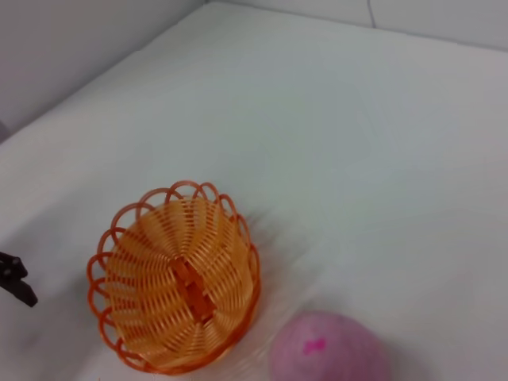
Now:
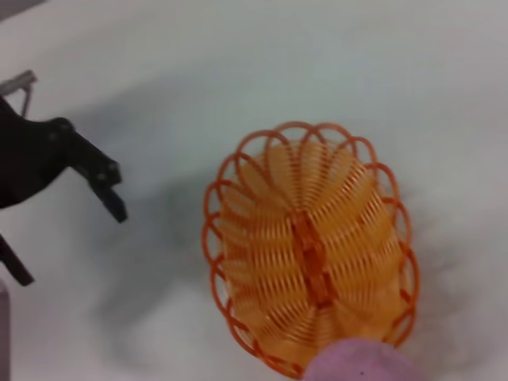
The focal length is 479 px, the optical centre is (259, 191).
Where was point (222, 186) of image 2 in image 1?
[104, 258]
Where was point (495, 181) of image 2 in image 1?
[321, 186]
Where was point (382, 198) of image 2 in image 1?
[229, 219]
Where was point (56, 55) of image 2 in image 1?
out of view
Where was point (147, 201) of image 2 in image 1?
[50, 303]
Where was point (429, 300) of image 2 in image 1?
[290, 286]
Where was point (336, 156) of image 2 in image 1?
[194, 205]
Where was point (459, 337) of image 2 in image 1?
[316, 303]
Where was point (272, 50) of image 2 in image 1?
[142, 155]
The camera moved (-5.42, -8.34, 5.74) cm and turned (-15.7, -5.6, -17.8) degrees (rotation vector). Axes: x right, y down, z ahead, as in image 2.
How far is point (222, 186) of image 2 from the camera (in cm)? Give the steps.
Match in image 1: (104, 258)
Lens distortion: small
Corrected for the turn = (104, 258) rotated by (15.7, 5.6, 17.8) degrees = (160, 85)
Disparity in y = 85 - 186 = -101 px
Pixels from centre = 85 - 191 = -106 px
Depth = (focal length * move down - pixels from centre * move ahead) / disparity = (479 * (-8.34) - (-106) * 5.74) / (-101) = (-3994.86 - (-608.44)) / (-101) = -3386.42 / (-101) = 33.5 cm
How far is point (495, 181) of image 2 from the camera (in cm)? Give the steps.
Match in image 1: (321, 186)
Lens distortion: small
Corrected for the turn = (321, 186) rotated by (15.7, 5.6, 17.8) degrees = (392, 80)
Disparity in x = 392 - 495 = -103 px
Pixels from centre = 392 - 259 = 133 px
Depth = (focal length * move right - pixels from centre * move ahead) / disparity = (479 * (-5.42) - 133 * 5.74) / (-103) = (-2596.18 - 763.42) / (-103) = -3359.6 / (-103) = 32.6 cm
